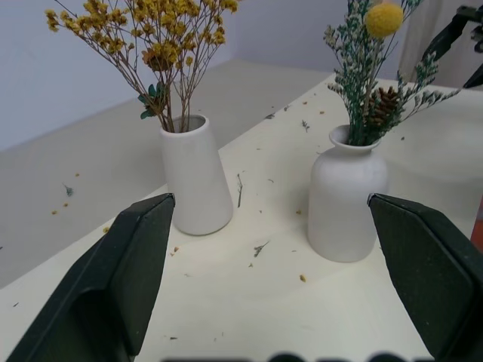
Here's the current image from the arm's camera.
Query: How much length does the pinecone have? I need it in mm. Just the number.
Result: 30
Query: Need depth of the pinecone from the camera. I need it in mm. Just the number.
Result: 246
